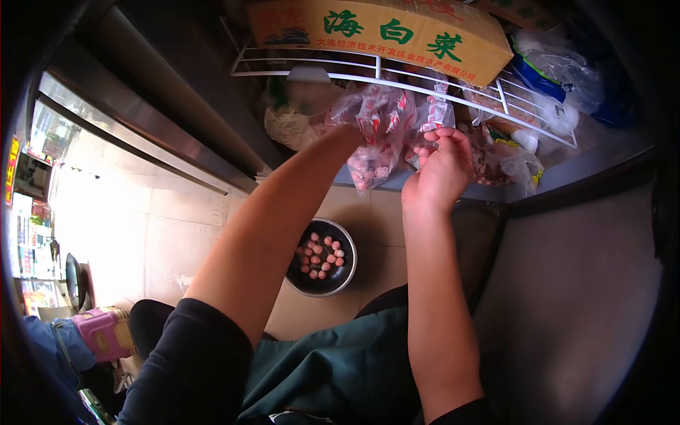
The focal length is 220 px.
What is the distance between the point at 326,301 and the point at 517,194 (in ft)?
2.13

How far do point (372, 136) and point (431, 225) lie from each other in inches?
8.83

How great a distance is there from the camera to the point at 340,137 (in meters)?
0.34

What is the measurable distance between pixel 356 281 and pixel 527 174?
0.58 m

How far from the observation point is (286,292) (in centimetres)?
64.8

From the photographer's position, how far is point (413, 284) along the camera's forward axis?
0.792 ft

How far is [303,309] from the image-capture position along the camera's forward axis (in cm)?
63.9

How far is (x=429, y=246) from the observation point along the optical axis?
0.729ft

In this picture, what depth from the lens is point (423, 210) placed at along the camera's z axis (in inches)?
8.84

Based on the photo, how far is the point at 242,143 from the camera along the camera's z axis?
347 millimetres

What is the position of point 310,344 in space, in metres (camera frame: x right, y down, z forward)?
(-0.053, 0.269, 0.371)

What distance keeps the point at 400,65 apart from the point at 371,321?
0.55 metres

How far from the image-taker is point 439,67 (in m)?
0.23

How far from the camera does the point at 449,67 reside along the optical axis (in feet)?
0.75

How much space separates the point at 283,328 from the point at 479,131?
83.6 cm

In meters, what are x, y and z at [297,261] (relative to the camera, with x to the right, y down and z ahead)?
(-0.127, 0.168, 0.680)

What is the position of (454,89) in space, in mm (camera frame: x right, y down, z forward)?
(329, -334, 477)
